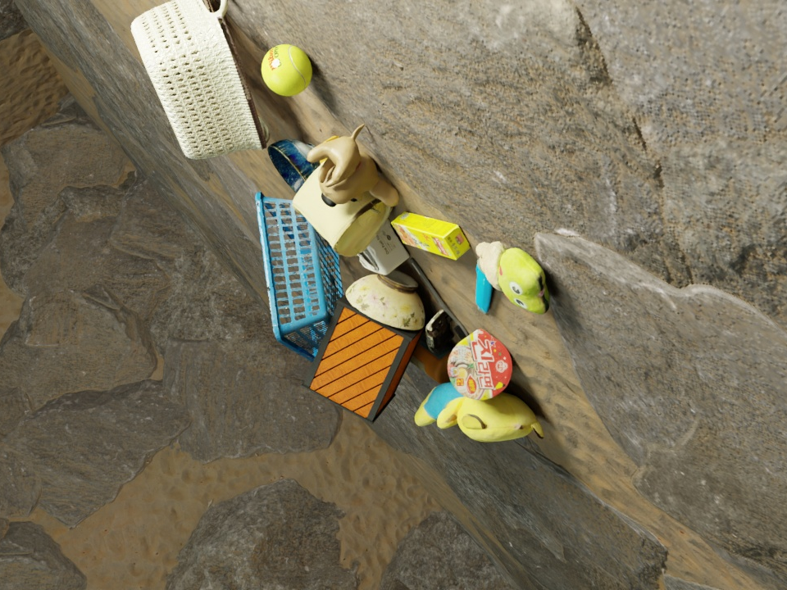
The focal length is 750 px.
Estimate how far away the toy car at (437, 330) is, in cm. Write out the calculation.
Endpoints: (441, 309), (441, 356)
Real size ≈ 8.0 cm
Size in pixels = 356 − 309 = 47 px
Depth = focal length × real size / size in pixels = 750 × 8.0 / 47 = 127.7 cm
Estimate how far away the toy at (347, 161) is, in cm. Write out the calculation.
Endpoints: (354, 129), (393, 206)
Real size ≈ 11.9 cm
Size in pixels = √((393 − 354)² + (206 − 129)²) = 86 px
Depth = focal length × real size / size in pixels = 750 × 11.9 / 86 = 103.8 cm
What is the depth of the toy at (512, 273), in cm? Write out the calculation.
Endpoints: (476, 289), (548, 289)
Real size ≈ 8.7 cm
Size in pixels = 548 − 476 = 72 px
Depth = focal length × real size / size in pixels = 750 × 8.7 / 72 = 90.6 cm
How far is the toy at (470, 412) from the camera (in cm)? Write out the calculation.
Endpoints: (416, 411), (544, 434)
Real size ≈ 22.1 cm
Size in pixels = √((544 − 416)² + (434 − 411)²) = 130 px
Depth = focal length × real size / size in pixels = 750 × 22.1 / 130 = 127.5 cm
